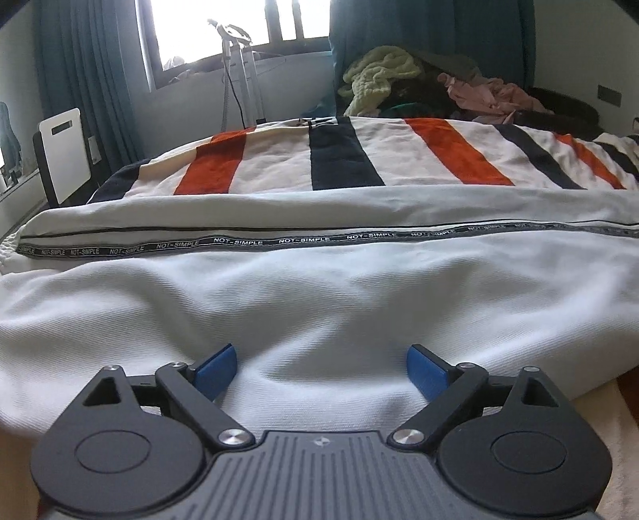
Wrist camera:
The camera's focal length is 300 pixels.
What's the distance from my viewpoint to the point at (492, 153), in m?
approx. 0.436m
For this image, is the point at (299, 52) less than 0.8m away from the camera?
no
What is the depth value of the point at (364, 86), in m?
approx. 1.107m
